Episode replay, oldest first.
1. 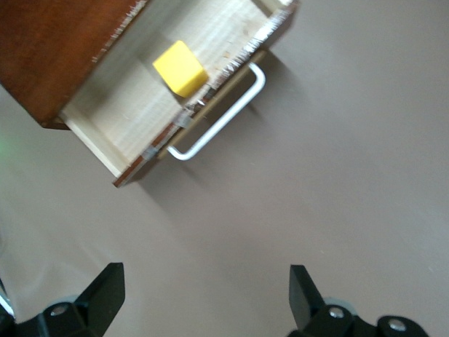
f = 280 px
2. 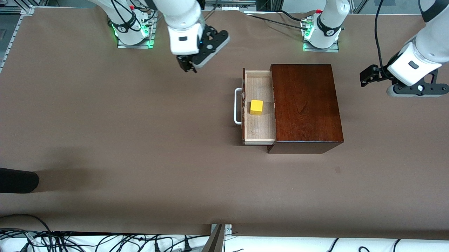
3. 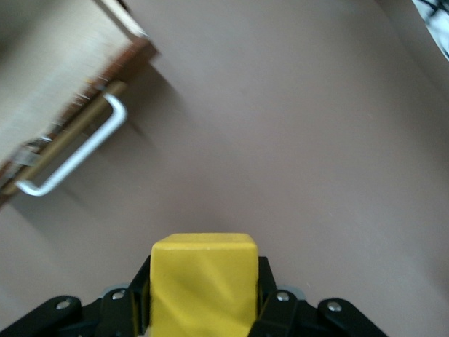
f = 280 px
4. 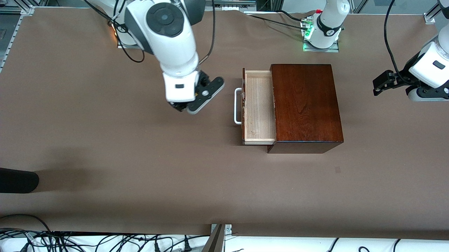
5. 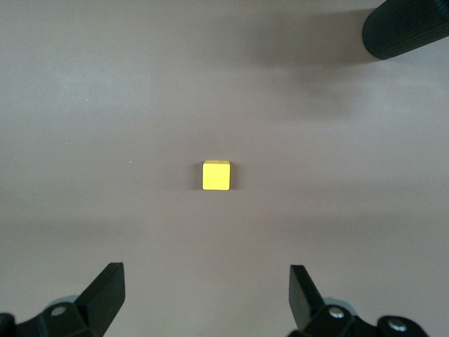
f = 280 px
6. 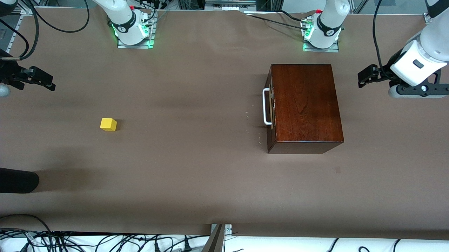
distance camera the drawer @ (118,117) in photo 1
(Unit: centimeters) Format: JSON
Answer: {"estimate_cm": 44.0}
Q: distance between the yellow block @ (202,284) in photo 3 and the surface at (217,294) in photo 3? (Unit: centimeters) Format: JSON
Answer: {"estimate_cm": 0.8}
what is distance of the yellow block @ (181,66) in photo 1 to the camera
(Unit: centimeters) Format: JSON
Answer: {"estimate_cm": 37.0}
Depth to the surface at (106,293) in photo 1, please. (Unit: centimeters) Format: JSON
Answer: {"estimate_cm": 12.8}
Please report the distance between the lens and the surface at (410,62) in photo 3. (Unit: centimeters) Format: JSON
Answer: {"estimate_cm": 48.4}
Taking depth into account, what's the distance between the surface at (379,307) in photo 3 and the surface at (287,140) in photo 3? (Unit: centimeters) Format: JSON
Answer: {"estimate_cm": 37.9}
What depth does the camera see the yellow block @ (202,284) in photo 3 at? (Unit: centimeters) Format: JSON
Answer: {"estimate_cm": 12.9}
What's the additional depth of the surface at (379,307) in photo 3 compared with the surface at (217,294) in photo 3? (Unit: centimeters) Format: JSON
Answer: {"estimate_cm": 41.2}
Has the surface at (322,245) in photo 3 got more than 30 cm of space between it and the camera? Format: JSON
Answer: {"estimate": true}
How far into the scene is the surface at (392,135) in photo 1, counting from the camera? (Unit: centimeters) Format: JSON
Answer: {"estimate_cm": 48.5}
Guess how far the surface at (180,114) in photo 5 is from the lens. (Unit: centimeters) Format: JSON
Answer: {"estimate_cm": 55.1}
